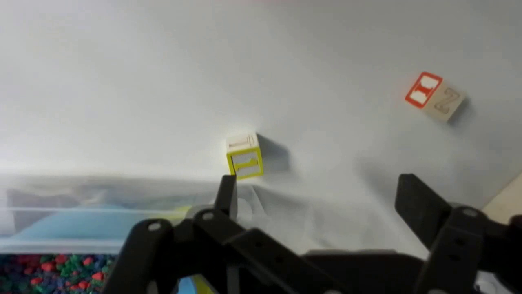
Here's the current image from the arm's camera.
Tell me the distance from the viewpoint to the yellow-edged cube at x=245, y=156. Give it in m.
roughly 0.263 meters
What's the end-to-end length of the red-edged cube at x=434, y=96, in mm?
roughly 45 millimeters
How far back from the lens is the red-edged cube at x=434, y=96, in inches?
roughly 10.3 inches
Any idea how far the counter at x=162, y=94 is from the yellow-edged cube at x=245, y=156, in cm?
roughly 9.0 centimeters
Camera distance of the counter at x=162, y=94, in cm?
roughly 26.0 centimeters
